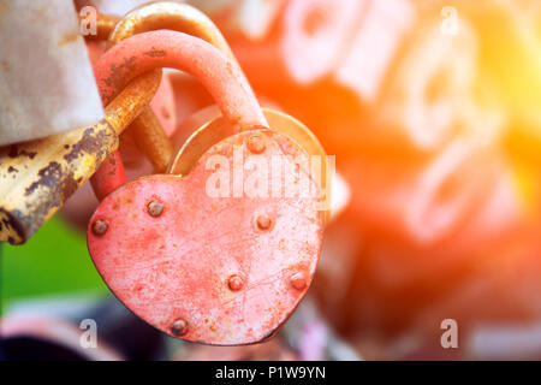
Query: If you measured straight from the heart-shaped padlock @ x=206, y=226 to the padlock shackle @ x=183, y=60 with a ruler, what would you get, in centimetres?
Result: approximately 4.5 cm
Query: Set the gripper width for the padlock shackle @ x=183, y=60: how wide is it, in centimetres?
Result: approximately 4.2 cm
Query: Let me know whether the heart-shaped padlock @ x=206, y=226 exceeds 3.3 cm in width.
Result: yes
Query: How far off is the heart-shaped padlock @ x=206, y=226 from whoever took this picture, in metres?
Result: approximately 0.239 m
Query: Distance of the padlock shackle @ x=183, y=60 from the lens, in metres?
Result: approximately 0.240 m
